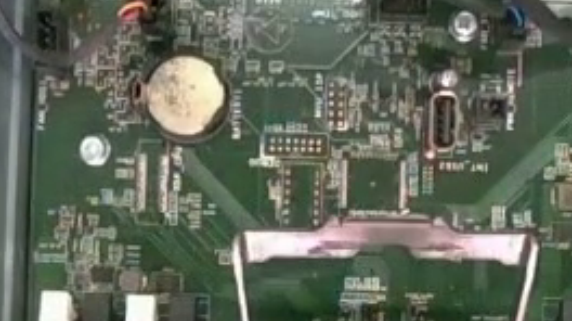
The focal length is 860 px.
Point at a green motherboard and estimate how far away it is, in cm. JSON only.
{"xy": [326, 139], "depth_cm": 22.4}
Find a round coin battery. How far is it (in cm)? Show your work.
Position in the image: (187, 94)
Endpoints: (158, 61), (209, 133)
Span in pixels = √((209 - 158)² + (133 - 61)²) = 88 px
Actual span ≈ 2.3 cm
Distance = focal length × actual span / span in pixels = 860 × 2.3 / 88 = 22.5 cm
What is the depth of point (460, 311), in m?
0.225
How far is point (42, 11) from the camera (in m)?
0.214
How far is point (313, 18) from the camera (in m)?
0.225
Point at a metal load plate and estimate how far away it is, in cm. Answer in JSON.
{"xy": [380, 315], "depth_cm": 22.4}
